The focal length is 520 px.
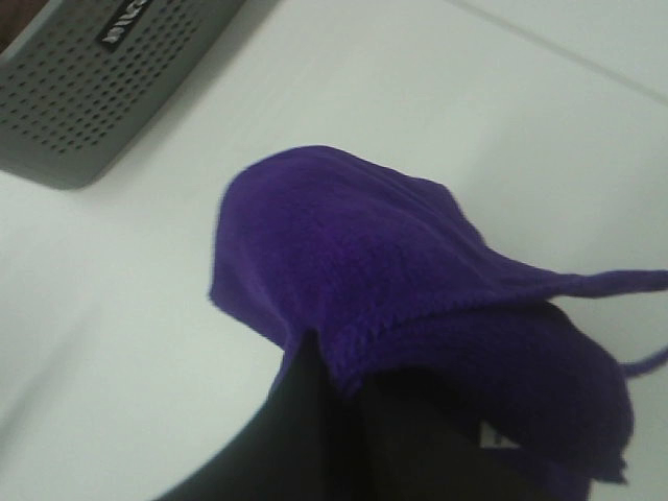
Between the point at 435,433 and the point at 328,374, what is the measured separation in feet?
0.08

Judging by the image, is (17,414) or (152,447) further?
(17,414)

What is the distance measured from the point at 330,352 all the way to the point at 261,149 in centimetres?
38.0

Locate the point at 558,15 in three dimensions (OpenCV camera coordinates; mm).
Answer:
(179, -174, 421)

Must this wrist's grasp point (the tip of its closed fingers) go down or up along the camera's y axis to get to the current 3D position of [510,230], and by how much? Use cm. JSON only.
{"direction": "up", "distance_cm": 3.3}

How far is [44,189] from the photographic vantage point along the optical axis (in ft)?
1.70

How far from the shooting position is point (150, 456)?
0.44 meters

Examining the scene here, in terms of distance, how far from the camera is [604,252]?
1.254 ft

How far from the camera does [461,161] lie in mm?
418

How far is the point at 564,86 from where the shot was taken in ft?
1.34

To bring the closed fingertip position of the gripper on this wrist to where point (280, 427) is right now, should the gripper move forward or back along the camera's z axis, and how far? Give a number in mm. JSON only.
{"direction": "back", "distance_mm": 42}

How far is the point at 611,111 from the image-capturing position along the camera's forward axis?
1.304ft

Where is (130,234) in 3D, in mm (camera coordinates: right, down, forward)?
(-188, 2, 486)

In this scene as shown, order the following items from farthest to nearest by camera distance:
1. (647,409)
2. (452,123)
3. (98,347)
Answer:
(98,347)
(452,123)
(647,409)

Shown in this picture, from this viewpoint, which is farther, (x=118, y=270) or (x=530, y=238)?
(x=118, y=270)

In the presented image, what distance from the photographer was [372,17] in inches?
18.07

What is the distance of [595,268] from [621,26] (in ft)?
0.62

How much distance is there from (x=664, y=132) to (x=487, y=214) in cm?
13.7

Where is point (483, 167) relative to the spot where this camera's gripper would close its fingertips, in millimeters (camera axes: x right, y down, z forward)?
(118, -83, 293)

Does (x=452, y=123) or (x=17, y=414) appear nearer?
(x=452, y=123)

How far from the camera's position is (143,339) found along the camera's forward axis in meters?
0.46

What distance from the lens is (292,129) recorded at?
46.2 cm

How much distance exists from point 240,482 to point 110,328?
1.489 feet

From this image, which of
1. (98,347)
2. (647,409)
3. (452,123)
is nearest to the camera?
(647,409)

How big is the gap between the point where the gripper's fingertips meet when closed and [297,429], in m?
0.04

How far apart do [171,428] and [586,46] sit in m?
0.45

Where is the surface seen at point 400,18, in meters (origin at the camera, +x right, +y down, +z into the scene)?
(0.057, -0.185, 0.452)
